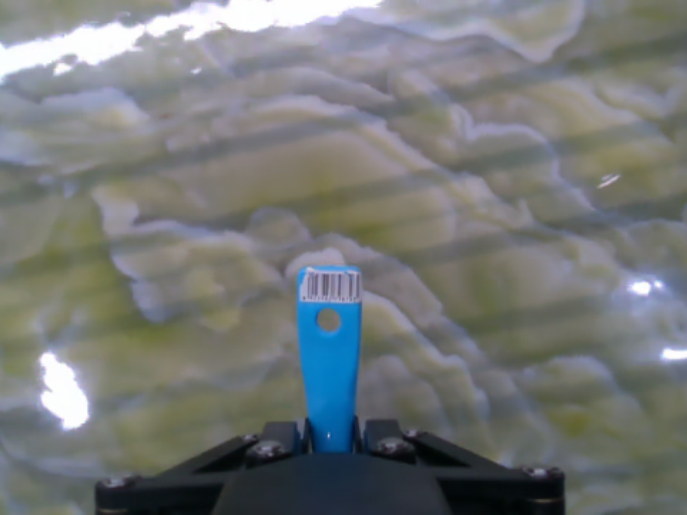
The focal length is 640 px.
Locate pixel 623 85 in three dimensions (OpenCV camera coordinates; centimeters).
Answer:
(14.1, -8.7, 32.7)

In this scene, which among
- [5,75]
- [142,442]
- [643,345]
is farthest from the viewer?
[5,75]

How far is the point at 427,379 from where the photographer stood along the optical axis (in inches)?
12.81

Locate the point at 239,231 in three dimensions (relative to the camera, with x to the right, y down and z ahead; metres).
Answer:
(-0.055, -0.014, 0.341)

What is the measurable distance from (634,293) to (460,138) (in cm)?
11.6

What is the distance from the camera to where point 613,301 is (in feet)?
1.048

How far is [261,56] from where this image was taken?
34.7 centimetres

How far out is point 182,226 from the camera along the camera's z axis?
13.55 inches

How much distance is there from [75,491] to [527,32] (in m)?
0.334

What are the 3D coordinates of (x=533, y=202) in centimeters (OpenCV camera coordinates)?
(9.6, -2.8, 32.7)

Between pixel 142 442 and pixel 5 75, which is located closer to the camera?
pixel 142 442

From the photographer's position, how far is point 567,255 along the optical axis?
0.324m

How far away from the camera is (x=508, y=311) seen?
12.76 inches

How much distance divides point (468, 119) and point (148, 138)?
6.73 inches

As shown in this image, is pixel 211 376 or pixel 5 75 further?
pixel 5 75

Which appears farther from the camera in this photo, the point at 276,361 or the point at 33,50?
the point at 33,50

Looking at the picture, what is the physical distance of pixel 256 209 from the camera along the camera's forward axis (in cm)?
34.1

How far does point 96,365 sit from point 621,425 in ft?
0.876

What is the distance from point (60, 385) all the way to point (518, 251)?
249 mm

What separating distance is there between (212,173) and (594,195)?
197 millimetres

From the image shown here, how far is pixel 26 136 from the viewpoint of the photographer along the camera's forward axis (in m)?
0.356

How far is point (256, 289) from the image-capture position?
1.108 ft

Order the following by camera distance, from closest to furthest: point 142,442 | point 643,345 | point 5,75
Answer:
point 643,345
point 142,442
point 5,75
